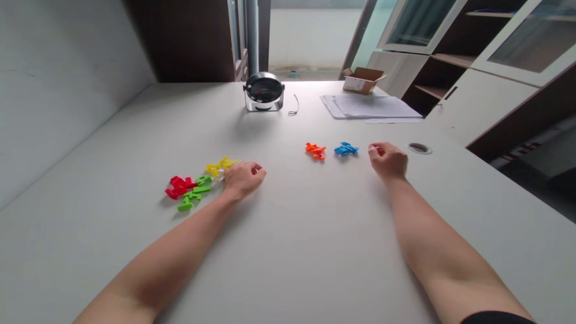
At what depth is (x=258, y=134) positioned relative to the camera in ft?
2.162

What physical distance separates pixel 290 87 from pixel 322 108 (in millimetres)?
289

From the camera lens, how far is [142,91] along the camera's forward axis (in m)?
0.871

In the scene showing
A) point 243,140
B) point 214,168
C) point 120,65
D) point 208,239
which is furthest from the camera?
point 120,65

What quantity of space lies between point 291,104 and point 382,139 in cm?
38.5

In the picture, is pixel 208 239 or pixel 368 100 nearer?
pixel 208 239

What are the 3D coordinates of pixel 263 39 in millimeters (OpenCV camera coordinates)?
(-212, -1471, 1624)

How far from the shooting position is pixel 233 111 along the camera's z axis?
0.770 meters

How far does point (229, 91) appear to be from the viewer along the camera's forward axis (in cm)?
93.6

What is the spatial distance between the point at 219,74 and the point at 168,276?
1094 mm

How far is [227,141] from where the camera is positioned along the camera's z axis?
2.013 feet

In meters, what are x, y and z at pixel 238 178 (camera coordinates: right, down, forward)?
(-0.113, 0.047, 0.451)

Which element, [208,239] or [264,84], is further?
[264,84]

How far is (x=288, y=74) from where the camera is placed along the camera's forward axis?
282.7cm

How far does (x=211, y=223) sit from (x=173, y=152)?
320 millimetres

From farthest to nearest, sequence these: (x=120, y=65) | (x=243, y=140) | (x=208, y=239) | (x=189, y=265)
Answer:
(x=120, y=65) → (x=243, y=140) → (x=208, y=239) → (x=189, y=265)

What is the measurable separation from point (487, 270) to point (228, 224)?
1.271 ft

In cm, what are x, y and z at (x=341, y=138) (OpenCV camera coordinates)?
(16.7, -10.5, 67.5)

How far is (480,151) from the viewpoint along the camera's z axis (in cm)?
161.6

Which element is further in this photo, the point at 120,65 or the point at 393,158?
the point at 120,65

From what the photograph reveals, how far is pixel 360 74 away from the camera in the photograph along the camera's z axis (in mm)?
927

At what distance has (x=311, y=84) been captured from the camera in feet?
3.410

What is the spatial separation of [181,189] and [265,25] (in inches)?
76.62
